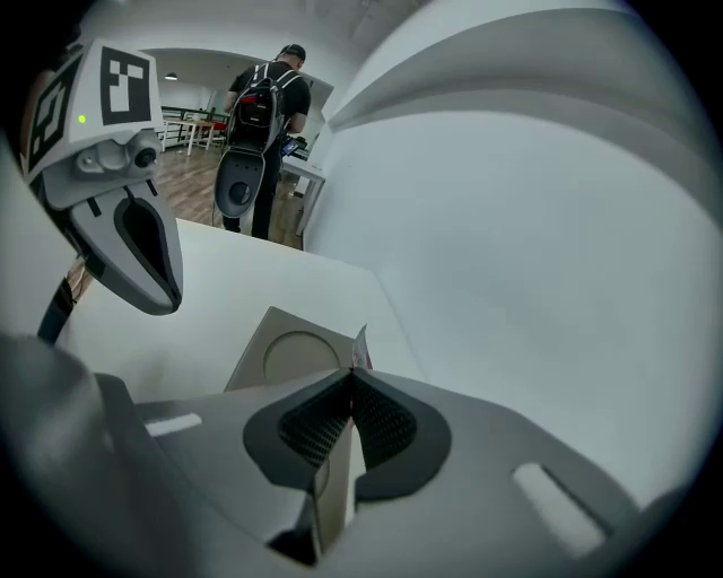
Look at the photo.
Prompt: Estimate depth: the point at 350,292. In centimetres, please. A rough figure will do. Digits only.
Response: 36

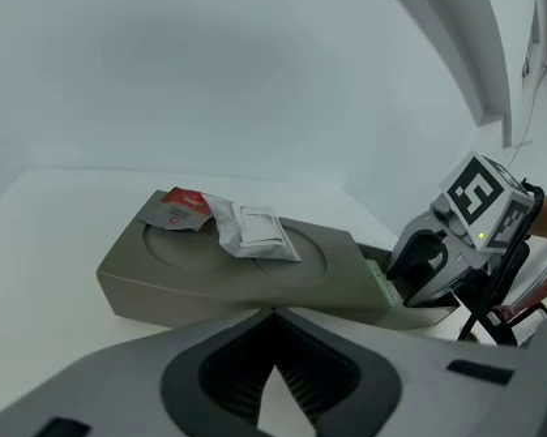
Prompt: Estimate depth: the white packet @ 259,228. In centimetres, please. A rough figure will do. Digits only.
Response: 18

